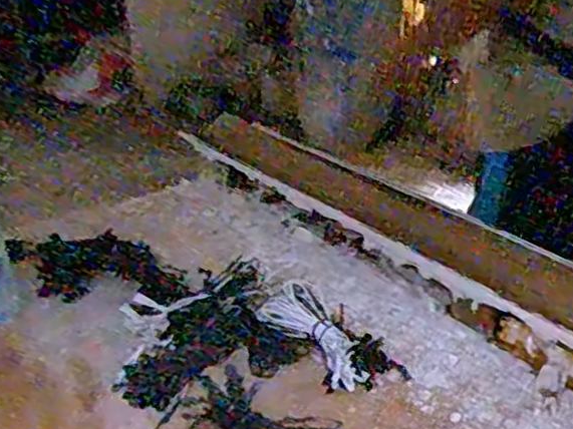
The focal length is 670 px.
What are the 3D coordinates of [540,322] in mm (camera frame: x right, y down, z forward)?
(248, 105, 628)

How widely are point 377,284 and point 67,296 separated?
34.7 cm

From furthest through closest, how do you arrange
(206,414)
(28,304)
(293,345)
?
(28,304) → (293,345) → (206,414)

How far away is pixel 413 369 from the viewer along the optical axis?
2.092 ft

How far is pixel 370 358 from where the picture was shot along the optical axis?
62.5cm

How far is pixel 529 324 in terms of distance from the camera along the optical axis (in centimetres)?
63.6

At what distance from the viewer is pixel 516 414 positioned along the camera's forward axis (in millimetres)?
582

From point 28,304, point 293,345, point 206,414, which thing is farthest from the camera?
point 28,304

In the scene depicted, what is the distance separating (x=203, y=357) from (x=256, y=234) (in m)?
0.289

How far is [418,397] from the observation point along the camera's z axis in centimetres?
60.4

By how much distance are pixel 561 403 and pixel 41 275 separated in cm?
55.8

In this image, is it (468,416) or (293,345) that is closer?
(468,416)

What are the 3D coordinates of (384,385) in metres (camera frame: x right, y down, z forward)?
(0.093, 0.161, 0.615)

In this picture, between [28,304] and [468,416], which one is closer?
[468,416]

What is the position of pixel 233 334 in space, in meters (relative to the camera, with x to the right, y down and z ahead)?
(-0.050, 0.117, 0.656)

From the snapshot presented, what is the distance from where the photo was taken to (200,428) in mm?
573

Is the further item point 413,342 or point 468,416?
point 413,342

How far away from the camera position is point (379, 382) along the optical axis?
2.024 ft

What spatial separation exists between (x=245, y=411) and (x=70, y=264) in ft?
1.025

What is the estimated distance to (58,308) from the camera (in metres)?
0.765

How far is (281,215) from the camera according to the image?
0.923 meters

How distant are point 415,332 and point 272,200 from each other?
332 mm

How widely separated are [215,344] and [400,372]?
179 mm
